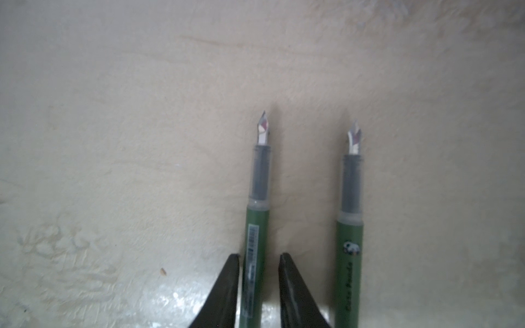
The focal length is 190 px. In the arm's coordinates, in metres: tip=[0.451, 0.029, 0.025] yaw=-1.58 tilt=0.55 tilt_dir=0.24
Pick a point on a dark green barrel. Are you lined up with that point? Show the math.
Dark green barrel: pixel (257, 227)
Where the gripper would land: (257, 267)
Error right in the picture ≈ 0.000 m
Error up in the picture ≈ 0.020 m
Picture right, in the arm's axes = (cos(yaw), sin(yaw)) = (cos(-1.58), sin(-1.58)) = (-0.009, -1.000)
Picture up, in the arm's axes = (-sin(yaw), cos(yaw)) = (1.000, -0.009)
Move = error right × picture right + error up × picture up = 0.000 × (-0.009, -1.000) + 0.020 × (1.000, -0.009) = (0.020, 0.000) m
Goal = tip + move = (0.451, 0.029) + (0.020, 0.000) = (0.471, 0.029) m
Length of the move = √(0.020² + 0.000²) = 0.02000 m
Lined up (within 0.02 m)? 0.02000 ≥ 0.02, so no
